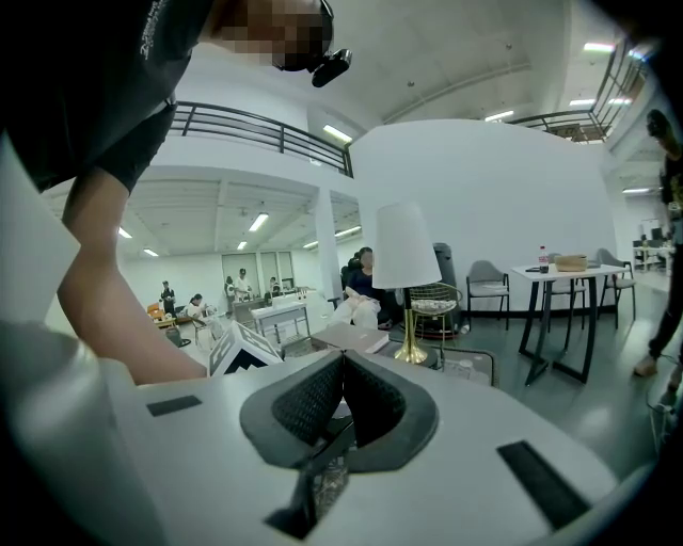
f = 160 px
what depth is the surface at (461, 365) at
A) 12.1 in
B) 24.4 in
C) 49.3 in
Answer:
A
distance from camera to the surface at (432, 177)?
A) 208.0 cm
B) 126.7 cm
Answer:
A
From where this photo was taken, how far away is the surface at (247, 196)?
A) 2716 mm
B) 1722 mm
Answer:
A
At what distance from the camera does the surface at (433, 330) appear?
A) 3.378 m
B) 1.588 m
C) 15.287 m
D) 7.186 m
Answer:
B
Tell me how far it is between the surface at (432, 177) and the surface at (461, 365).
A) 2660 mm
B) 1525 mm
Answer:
A
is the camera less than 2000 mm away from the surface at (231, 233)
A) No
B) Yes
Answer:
A
